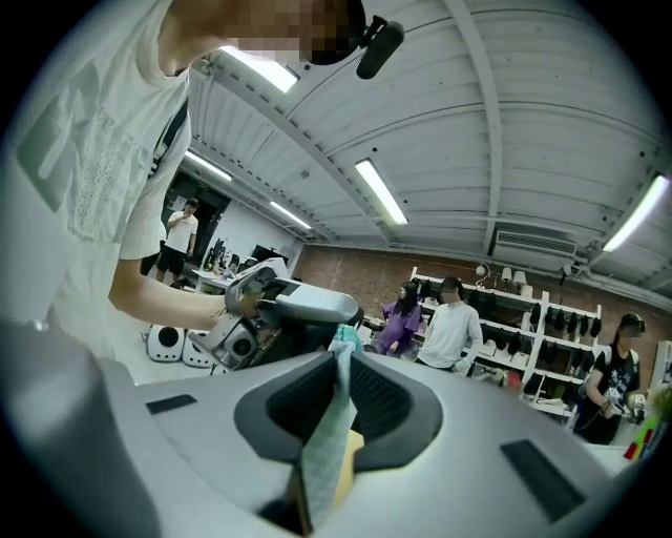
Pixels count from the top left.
Prompt: Find the real distance, not the image one, between the spot at x=254, y=232 and the spot at x=471, y=185. In m, please. No need to be exact. Format: JSON
Response: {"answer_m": 5.5}

Prompt: How much distance separates the camera from the spot at x=410, y=330 in m? No need to be exact. Format: JSON
Response: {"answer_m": 1.7}

Prompt: How far back from the lens is the spot at x=471, y=185 in m? No need to be exact. Format: JSON
Response: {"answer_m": 1.5}

Prompt: ok so the spot at x=403, y=348 and the spot at x=244, y=236, which one is further away from the camera in this shot
Format: JSON
Response: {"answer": "spot at x=244, y=236"}

Prompt: Tell me whether the spot at x=254, y=232 is closer to the camera than the spot at x=341, y=201. Format: JSON
Response: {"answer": false}

Prompt: How far do you reckon the spot at x=410, y=330 is from the spot at x=403, y=348 in m? No need to be exact. Format: JSON
Response: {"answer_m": 0.2}

Prompt: Let me check the distance from the spot at x=341, y=201 to the spot at x=470, y=255. In m, please. No need to be exact. Format: JSON
Response: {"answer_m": 2.8}

Prompt: Find the distance between the spot at x=470, y=255 and the camera. In m, please. No need to be exact. Format: JSON
Response: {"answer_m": 2.4}

